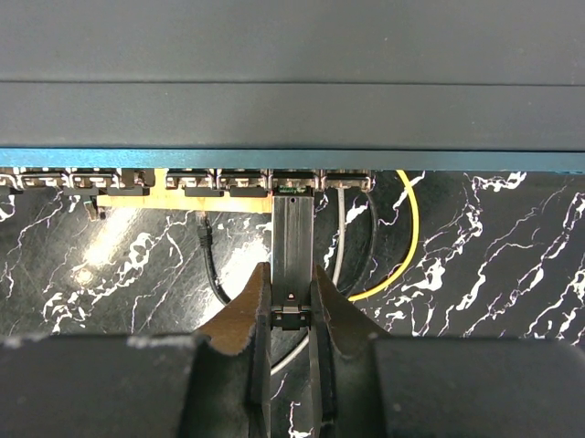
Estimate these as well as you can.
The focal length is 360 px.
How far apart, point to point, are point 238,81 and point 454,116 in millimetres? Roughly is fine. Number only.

54

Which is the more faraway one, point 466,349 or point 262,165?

point 262,165

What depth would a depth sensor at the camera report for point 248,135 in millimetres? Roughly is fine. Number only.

89

